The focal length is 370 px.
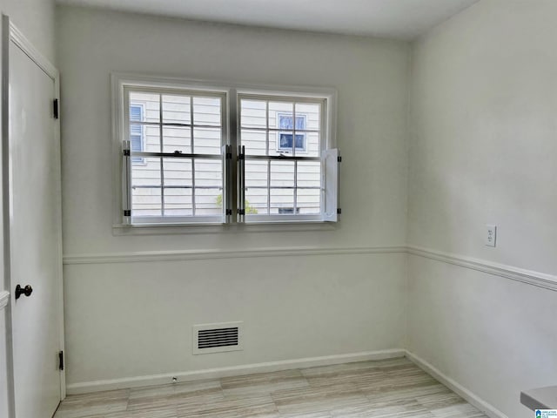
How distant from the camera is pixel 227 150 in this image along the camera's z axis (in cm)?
268

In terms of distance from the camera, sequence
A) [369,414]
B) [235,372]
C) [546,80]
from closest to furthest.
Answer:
[546,80] → [369,414] → [235,372]

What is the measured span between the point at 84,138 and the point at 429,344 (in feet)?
9.53

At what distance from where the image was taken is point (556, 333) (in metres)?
1.88

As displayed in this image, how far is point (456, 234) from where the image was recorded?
2.55m

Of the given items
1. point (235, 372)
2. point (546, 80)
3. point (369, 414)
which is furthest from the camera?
point (235, 372)

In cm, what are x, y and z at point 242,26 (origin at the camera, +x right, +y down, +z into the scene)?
(-26, -133, 271)

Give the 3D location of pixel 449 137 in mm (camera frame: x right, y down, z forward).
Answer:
(1208, -507, 2623)

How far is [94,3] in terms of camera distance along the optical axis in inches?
94.6

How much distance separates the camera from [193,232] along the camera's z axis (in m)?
2.69

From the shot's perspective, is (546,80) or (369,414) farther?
(369,414)

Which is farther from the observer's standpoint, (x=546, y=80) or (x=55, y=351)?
(x=55, y=351)

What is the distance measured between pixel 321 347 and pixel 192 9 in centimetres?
265

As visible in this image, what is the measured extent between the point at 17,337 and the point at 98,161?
47.0 inches

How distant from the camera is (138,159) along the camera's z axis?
2.62 metres

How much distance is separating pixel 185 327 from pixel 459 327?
192cm

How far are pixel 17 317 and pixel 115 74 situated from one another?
5.29ft

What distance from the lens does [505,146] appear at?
2.17 meters

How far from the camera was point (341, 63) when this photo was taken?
2920 millimetres

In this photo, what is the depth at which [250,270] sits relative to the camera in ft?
9.20

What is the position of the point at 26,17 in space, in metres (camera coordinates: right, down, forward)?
(-1.29, -0.98, 1.91)

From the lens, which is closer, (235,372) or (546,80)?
(546,80)

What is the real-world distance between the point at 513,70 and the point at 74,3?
272 centimetres
